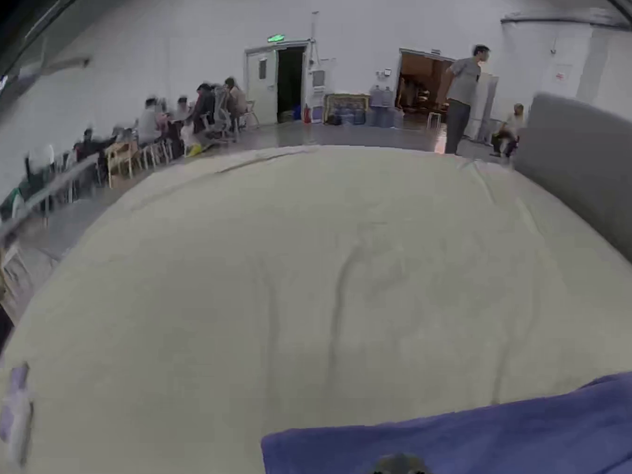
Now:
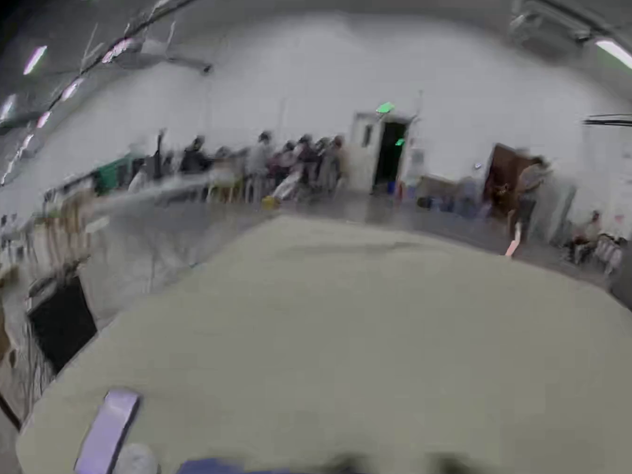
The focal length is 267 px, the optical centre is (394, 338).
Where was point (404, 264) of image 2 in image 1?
[257, 173]
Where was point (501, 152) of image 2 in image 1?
[411, 57]
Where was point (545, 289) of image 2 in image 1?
[427, 166]
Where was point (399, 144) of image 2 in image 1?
[298, 70]
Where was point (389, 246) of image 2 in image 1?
[249, 163]
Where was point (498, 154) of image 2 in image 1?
[407, 59]
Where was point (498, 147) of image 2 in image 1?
[405, 52]
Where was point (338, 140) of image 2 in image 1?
[230, 81]
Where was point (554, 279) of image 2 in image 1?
[446, 158]
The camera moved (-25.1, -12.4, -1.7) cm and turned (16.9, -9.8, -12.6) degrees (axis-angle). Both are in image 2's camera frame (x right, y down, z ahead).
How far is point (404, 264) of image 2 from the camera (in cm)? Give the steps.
Same point in image 1: (257, 173)
Lens distortion: too large to triangulate
Depth ≈ 92.7 cm
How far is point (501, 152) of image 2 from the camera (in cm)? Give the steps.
Same point in image 1: (411, 57)
Lens distortion: too large to triangulate
Depth ≈ 536.8 cm
